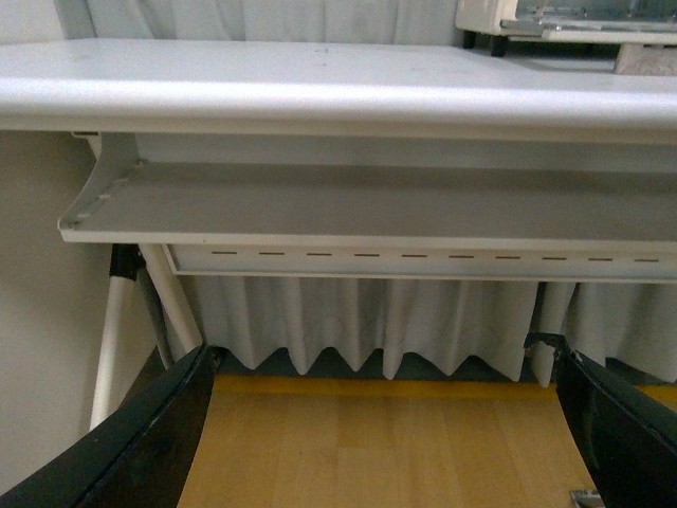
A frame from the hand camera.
**how far is pixel column 357, row 308 from pixel column 196, row 39 in real life
Use millimeters. Number only.**
570

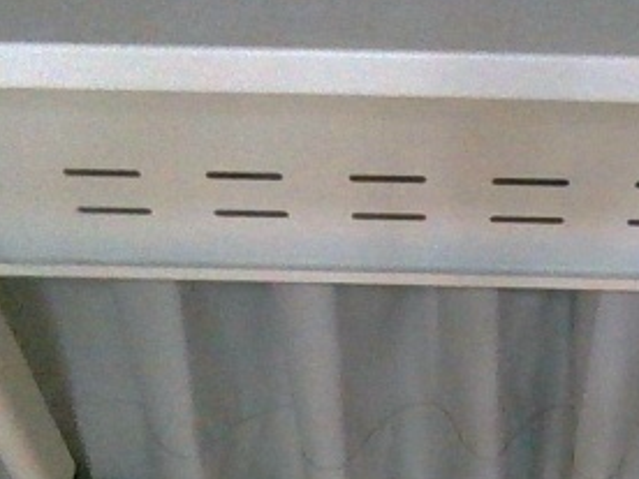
**how far is pixel column 434, row 364 from pixel column 79, row 424 in real life
Use millimeters. Number only.**
313

